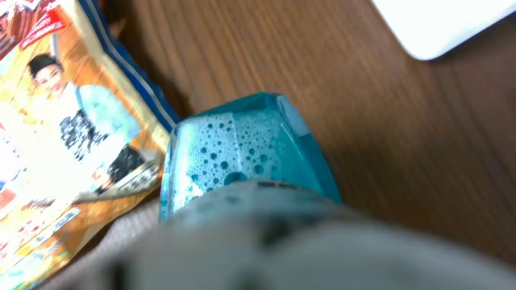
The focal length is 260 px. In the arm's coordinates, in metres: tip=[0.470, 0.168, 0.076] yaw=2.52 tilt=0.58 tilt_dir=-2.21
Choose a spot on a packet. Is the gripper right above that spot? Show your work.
Packet: pixel (89, 118)
Spot straight below the gripper: (253, 214)
Gap right in the image ~ -0.092 m
Gap up in the image ~ 0.055 m
Image right, in the arm's axes = (cos(yaw), sin(yaw)) = (cos(2.52), sin(2.52)) = (-0.813, 0.582)
Image up, in the arm's axes = (-sin(yaw), cos(yaw)) = (-0.582, -0.813)
Move = gap right * image right + gap up * image up = -0.092 * (-0.813, 0.582) + 0.055 * (-0.582, -0.813) = (0.043, -0.098) m
New position = tip + move = (0.470, 0.168) + (0.043, -0.098) = (0.513, 0.070) m
Distance to move = sqrt(0.043**2 + (-0.098)**2) = 0.107 m
Lined up (within 0.02 m)? 0.107 >= 0.02, so no
